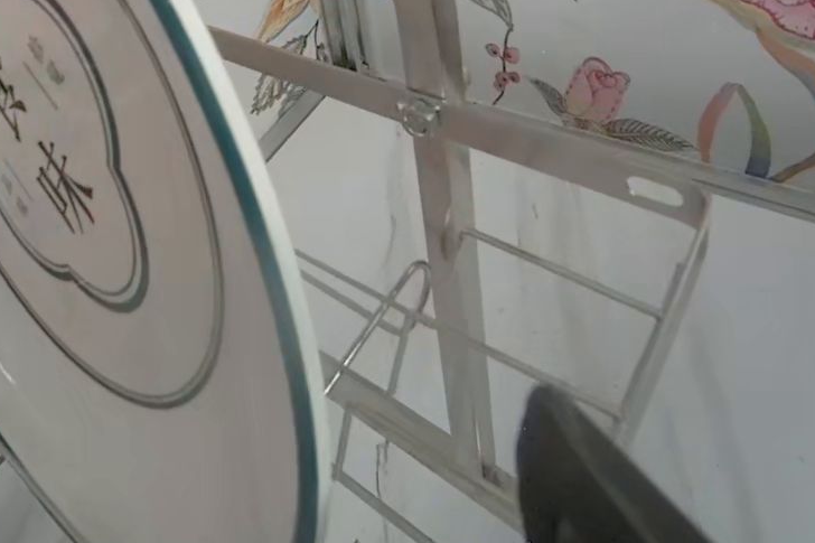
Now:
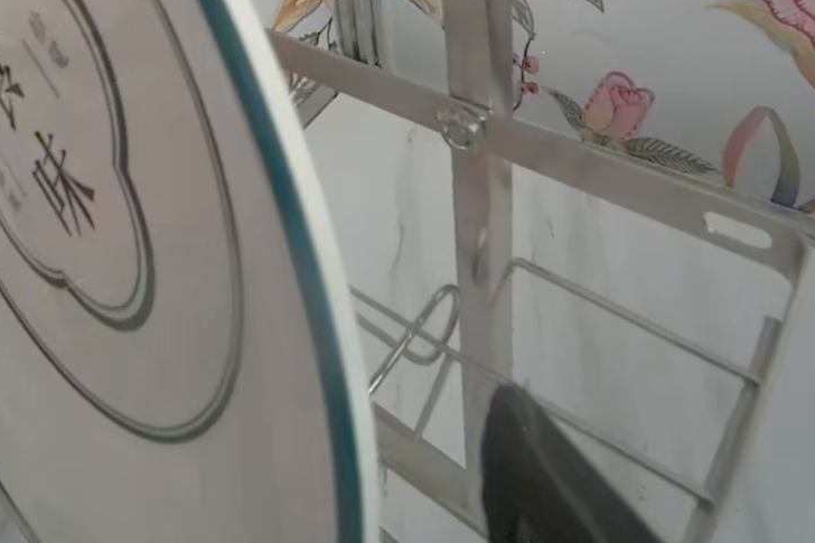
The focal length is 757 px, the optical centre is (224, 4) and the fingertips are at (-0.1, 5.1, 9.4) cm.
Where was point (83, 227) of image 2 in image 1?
[84, 224]
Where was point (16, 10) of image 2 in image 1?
[16, 35]
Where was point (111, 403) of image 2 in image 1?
[114, 379]
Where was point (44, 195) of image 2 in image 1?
[48, 197]
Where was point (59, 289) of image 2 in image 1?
[65, 281]
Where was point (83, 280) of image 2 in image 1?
[86, 271]
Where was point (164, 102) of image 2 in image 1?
[149, 109]
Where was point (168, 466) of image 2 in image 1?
[164, 429]
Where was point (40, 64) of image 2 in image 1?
[40, 82]
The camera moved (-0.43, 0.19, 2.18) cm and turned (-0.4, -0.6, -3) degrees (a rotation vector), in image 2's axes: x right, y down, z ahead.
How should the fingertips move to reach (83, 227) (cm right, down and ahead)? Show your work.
Same point in image 1: (84, 224)
Lens distortion: small, but non-square pixels can throw off triangulation
Depth ≈ 15.5 cm
Right of the camera ≈ -2.9 cm
Down from the camera ≈ 4.3 cm
Offset = (right, down, depth) - fingertips = (-2.9, 4.3, 15.5) - (-0.1, 5.1, 9.4) = (-2.8, -0.8, 6.1) cm
Between the fingers? no
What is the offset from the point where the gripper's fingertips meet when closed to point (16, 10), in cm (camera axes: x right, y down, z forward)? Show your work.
Same point in image 1: (16, 35)
Lens distortion: small, but non-square pixels can throw off triangulation
Depth ≈ 15.0 cm
Right of the camera = (x - centre x) * depth / focal length = (16 - 224) * 15.0 / 757 = -4.1 cm
Down from the camera = (y - centre y) * depth / focal length = (10 - 4) * 15.0 / 757 = 0.1 cm
Offset = (right, down, depth) - fingertips = (-4.1, 0.1, 15.0) - (-0.1, 5.1, 9.4) = (-4.0, -5.0, 5.6) cm
Between the fingers? no
